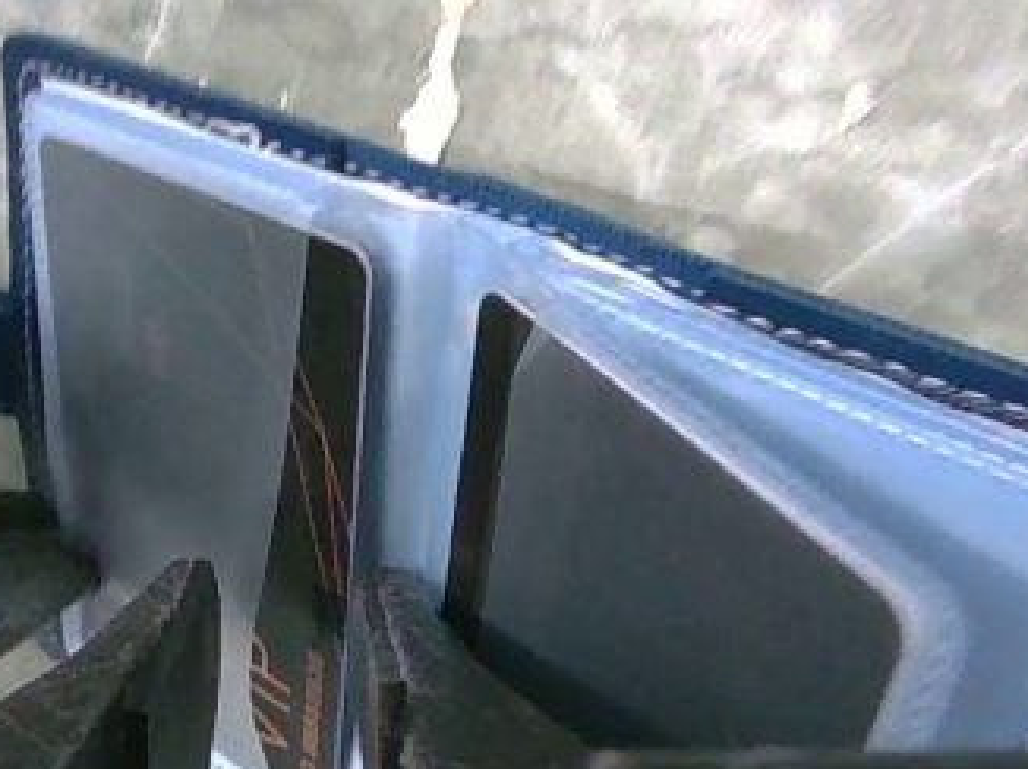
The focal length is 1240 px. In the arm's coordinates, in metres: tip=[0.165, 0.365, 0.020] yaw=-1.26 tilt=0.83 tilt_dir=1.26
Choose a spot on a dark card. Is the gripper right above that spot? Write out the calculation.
Dark card: pixel (632, 578)
Spot straight below the gripper: (330, 570)
Gap right in the picture ≈ 0.039 m
Gap up in the picture ≈ 0.015 m
Picture right, in the arm's axes = (cos(yaw), sin(yaw)) = (cos(-1.26), sin(-1.26)) = (0.306, -0.952)
Picture up, in the arm's axes = (-sin(yaw), cos(yaw)) = (0.952, 0.306)
Move = gap right * picture right + gap up * picture up = 0.039 * (0.306, -0.952) + 0.015 * (0.952, 0.306) = (0.026, -0.033) m
Target = tip + move = (0.165, 0.365) + (0.026, -0.033) = (0.191, 0.332) m
Length of the move = sqrt(0.026^2 + (-0.033)^2) = 0.042 m
Lined up (within 0.02 m)? 0.042 >= 0.02, so no
